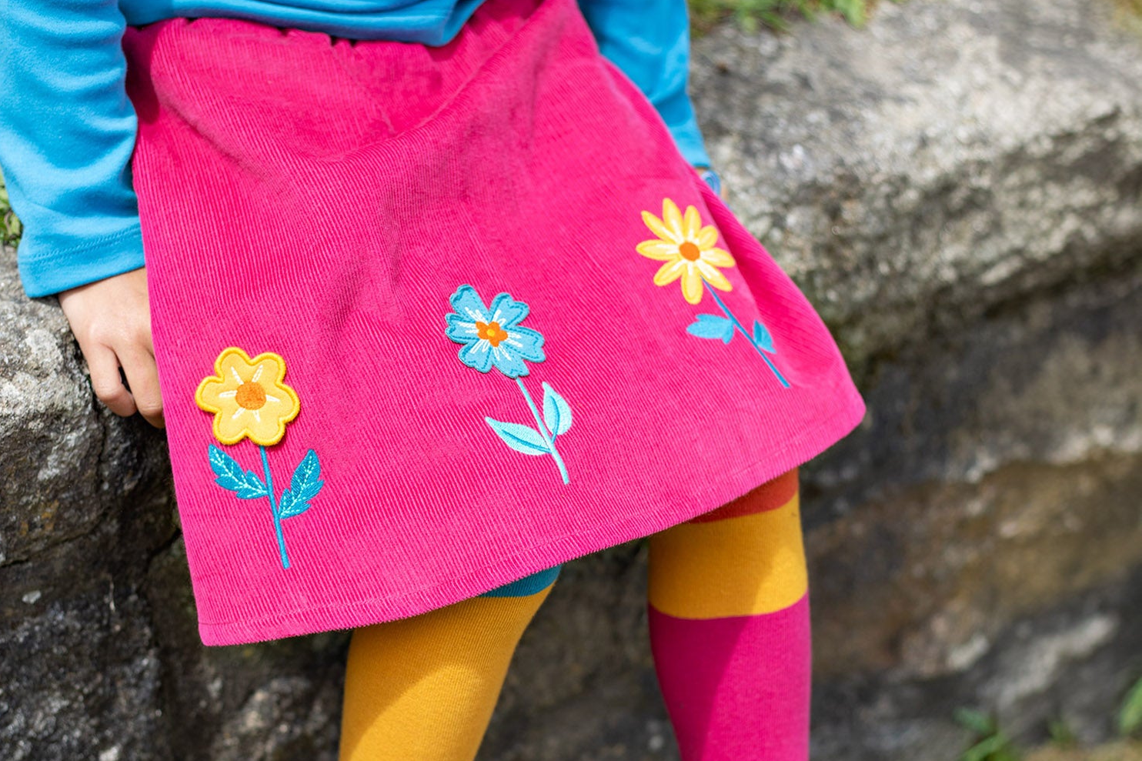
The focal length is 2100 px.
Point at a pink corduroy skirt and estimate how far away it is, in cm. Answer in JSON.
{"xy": [447, 317], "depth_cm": 95.9}
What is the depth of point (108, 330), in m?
0.974
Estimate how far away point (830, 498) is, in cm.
129.9
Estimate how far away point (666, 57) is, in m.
1.118
